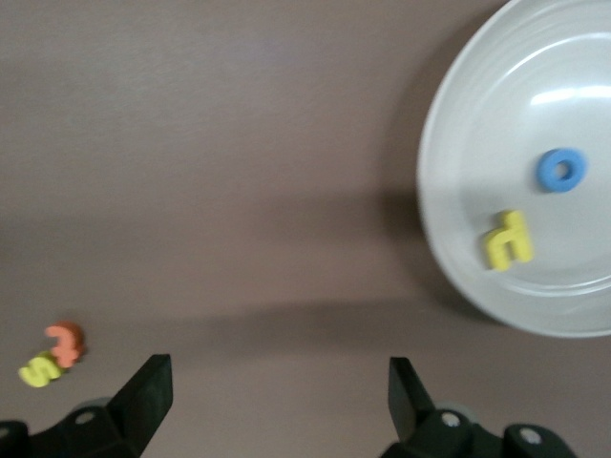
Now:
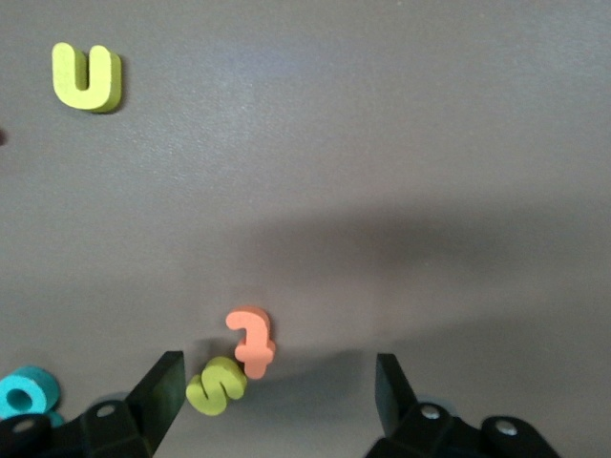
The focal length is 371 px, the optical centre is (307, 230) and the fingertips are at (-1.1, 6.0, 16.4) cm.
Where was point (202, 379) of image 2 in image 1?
[32, 364]
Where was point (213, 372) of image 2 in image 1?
[38, 361]
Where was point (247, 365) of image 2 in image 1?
[60, 359]
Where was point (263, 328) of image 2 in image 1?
[71, 337]
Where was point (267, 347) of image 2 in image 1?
[74, 349]
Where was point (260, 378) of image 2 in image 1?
[68, 367]
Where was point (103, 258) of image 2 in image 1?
out of view
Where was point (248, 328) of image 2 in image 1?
[61, 336]
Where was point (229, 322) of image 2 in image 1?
[47, 332]
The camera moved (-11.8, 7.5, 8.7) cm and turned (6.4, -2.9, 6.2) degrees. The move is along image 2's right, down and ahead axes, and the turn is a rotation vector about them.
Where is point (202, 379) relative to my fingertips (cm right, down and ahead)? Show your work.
Match in image 1: (32, 364)
Lens distortion: small
Without the rotation = (32, 364) rotated by (-6.4, 2.9, -6.2) degrees = (65, 436)
Shift in x = 65 - 202 = -137 px
Pixels from centre = 65 - 307 = -242 px
Depth = (focal length * move right - pixels from centre * move ahead) / shift = (371 * (-11.8) - (-242) * 8.7) / (-137) = (-4377.8 - (-2105.4)) / (-137) = -2272.4 / (-137) = 16.6 cm
Right of the camera = (x - centre x) * depth / focal length = (202 - 307) * 16.6 / 371 = -4.7 cm
Down from the camera = (y - centre y) * depth / focal length = (379 - 230) * 16.6 / 371 = 6.7 cm
Offset = (right, down, depth) - fingertips = (-4.7, 6.7, 16.6) - (-1.1, 6.0, 16.4) = (-3.6, 0.7, 0.2) cm
Between the fingers? maybe
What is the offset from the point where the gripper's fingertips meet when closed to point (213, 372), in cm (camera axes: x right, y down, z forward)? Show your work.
Match in image 1: (38, 361)
Lens distortion: small
Without the rotation = (38, 361) rotated by (-6.4, 2.9, -6.2) degrees = (71, 433)
Shift in x = 71 - 213 = -142 px
Pixels from centre = 71 - 307 = -236 px
Depth = (focal length * move right - pixels from centre * move ahead) / shift = (371 * (-11.8) - (-236) * 8.7) / (-142) = (-4377.8 - (-2053.2)) / (-142) = -2324.6 / (-142) = 16.4 cm
Right of the camera = (x - centre x) * depth / focal length = (213 - 307) * 16.4 / 371 = -4.2 cm
Down from the camera = (y - centre y) * depth / focal length = (372 - 230) * 16.4 / 371 = 6.3 cm
Offset = (right, down, depth) - fingertips = (-4.2, 6.3, 16.4) - (-1.1, 6.0, 16.4) = (-3.1, 0.3, 0.0) cm
Between the fingers? maybe
